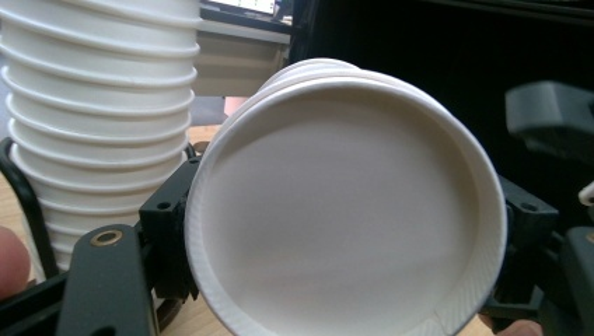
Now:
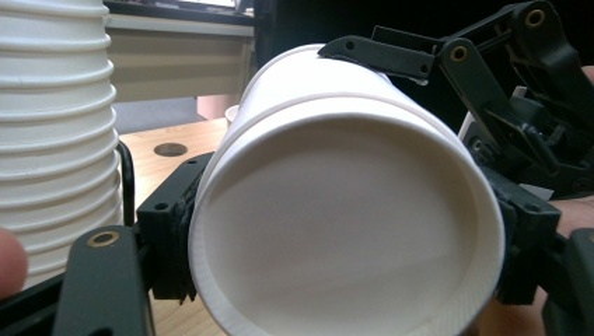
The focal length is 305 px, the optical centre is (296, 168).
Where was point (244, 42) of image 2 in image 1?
[278, 49]
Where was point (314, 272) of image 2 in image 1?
[389, 287]
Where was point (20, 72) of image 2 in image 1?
[132, 74]
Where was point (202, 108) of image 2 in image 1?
[229, 108]
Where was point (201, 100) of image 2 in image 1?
[229, 100]
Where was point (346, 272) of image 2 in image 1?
[419, 290]
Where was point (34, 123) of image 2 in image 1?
[133, 119]
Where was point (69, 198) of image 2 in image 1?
[146, 188]
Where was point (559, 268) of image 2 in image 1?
on the gripper
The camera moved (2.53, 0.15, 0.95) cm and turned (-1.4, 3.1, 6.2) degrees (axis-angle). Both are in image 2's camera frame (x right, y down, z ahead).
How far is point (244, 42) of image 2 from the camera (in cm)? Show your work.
Match in image 1: (278, 49)
Lens distortion: small
Corrected for the turn = (278, 49) rotated by (1.4, -3.1, -6.2) degrees = (248, 43)
Shift in x = 248 - 244 = 4 px, too small to triangulate
Estimated depth ≈ 186.8 cm
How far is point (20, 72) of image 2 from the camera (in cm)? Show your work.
Match in image 1: (132, 74)
Lens distortion: small
Corrected for the turn = (132, 74) rotated by (1.4, -3.1, -6.2) degrees = (99, 83)
Shift in x = 99 - 20 = 79 px
Pixels from centre = 99 - 296 = -197 px
Depth = (focal length * move right - pixels from centre * move ahead) / shift = (305 * 2.53 - (-197) * 0.95) / 79 = (771.65 - (-187.15)) / 79 = 958.8 / 79 = 12.1 cm
